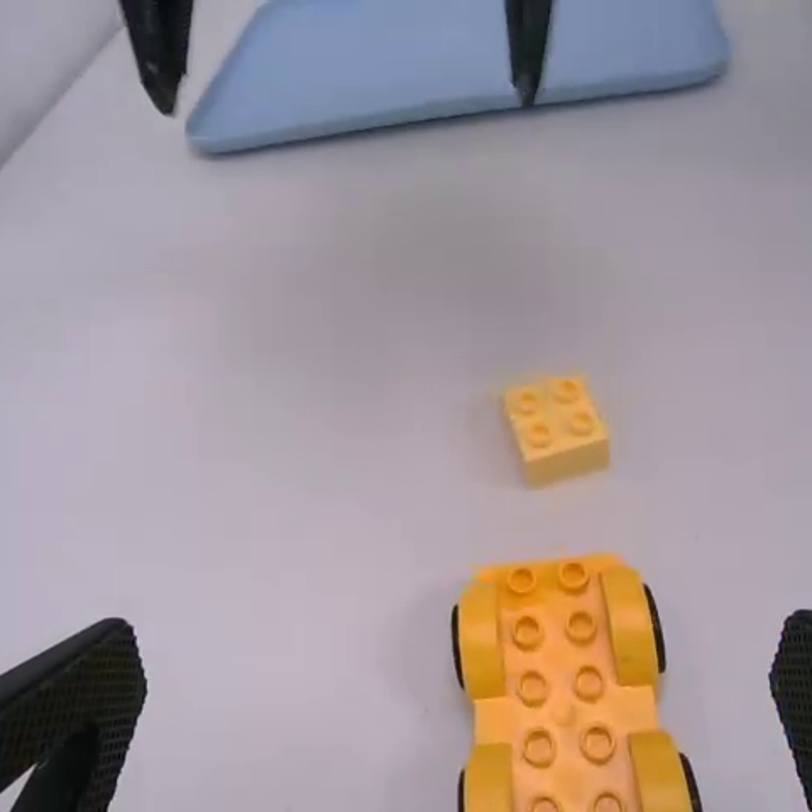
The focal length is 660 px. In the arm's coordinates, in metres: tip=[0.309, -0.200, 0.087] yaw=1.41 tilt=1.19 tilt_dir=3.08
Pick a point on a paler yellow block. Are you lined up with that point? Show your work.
Paler yellow block: at (560, 430)
Where the gripper would land if lowered straight down: (551, 801)
Offset right in the picture: about 0.015 m
Offset up in the picture: about 0.121 m
Picture right, in the arm's axes = (cos(yaw), sin(yaw)) = (cos(1.41), sin(1.41)) = (0.160, 0.987)
Picture up, in the arm's axes = (-sin(yaw), cos(yaw)) = (-0.987, 0.160)
Move = offset right * picture right + offset up * picture up = 0.015 * (0.160, 0.987) + 0.121 * (-0.987, 0.160) = (-0.117, 0.034) m
Target = tip + move = (0.309, -0.200) + (-0.117, 0.034) = (0.192, -0.166) m
Distance to move = sqrt((-0.117)^2 + 0.034^2) = 0.122 m
Lined up (within 0.02 m)? 0.122 >= 0.02, so no
